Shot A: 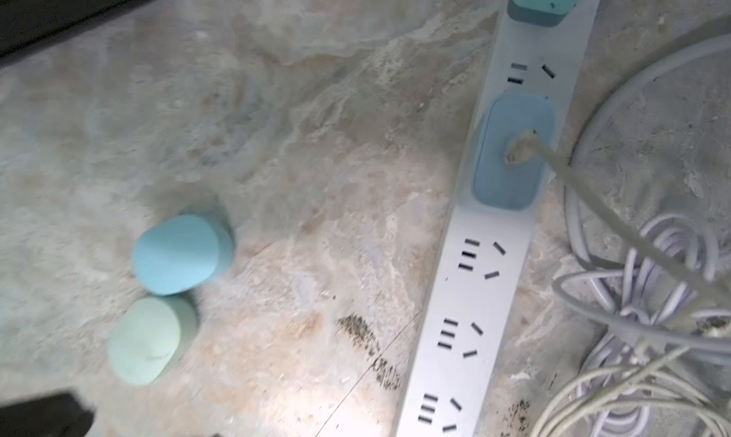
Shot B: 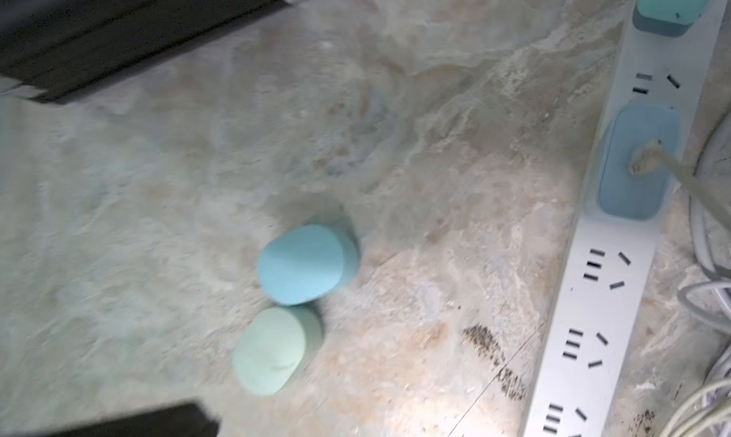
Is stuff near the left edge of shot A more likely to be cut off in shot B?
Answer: no
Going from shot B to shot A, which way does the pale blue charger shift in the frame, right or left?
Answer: left
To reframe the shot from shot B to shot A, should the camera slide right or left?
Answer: right
